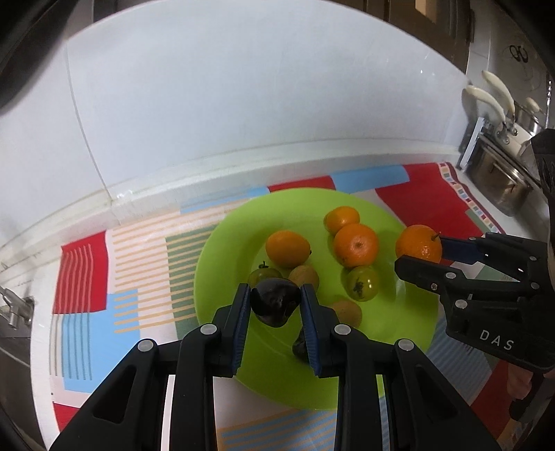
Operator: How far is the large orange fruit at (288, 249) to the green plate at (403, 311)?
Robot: 11.6 cm.
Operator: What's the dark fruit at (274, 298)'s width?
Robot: 2.5 cm.
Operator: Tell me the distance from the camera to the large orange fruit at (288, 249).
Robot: 17.1 cm.
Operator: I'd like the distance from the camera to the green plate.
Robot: 15.2 cm.
